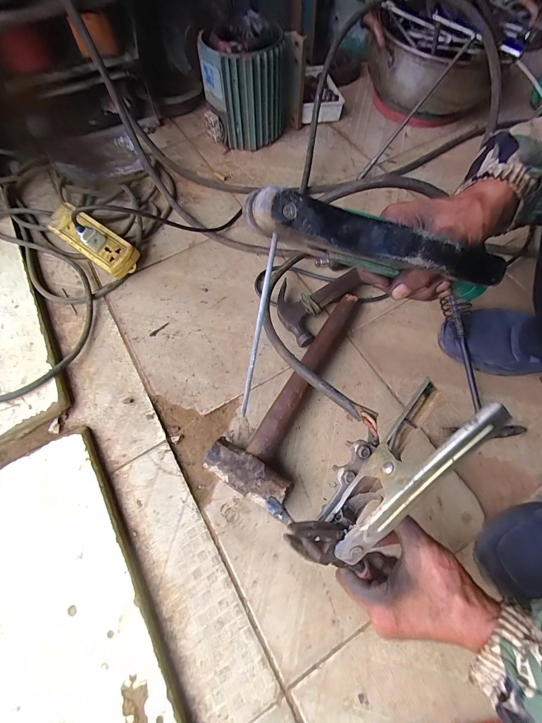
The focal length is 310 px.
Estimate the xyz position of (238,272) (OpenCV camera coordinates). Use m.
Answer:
(-0.056, -0.155, 0.533)

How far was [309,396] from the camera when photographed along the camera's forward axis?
1.417ft

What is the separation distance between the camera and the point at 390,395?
43.2cm

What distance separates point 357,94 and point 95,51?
57.1 centimetres

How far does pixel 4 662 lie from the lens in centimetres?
31.9

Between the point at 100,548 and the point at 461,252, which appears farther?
the point at 100,548

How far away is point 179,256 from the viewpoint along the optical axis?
55.8cm

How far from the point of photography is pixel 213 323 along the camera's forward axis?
1.608 ft

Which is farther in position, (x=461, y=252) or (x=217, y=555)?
(x=217, y=555)

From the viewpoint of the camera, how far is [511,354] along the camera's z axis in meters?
0.412

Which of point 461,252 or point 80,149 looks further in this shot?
point 80,149

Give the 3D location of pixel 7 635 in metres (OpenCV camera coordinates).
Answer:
(-0.284, 0.294, 0.329)

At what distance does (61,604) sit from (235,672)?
0.204m

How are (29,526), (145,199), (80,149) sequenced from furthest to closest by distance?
(80,149) > (145,199) > (29,526)

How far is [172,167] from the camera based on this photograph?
0.668 metres

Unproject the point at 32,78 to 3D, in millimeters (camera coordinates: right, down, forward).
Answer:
(-497, -589, 637)

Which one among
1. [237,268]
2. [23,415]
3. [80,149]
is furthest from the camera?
[80,149]

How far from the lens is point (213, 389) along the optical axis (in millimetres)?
444

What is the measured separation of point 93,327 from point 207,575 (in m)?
0.399

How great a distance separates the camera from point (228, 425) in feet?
1.390

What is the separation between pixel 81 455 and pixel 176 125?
0.801 meters

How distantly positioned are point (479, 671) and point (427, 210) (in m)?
0.369

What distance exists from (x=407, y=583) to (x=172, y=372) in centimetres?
37.0
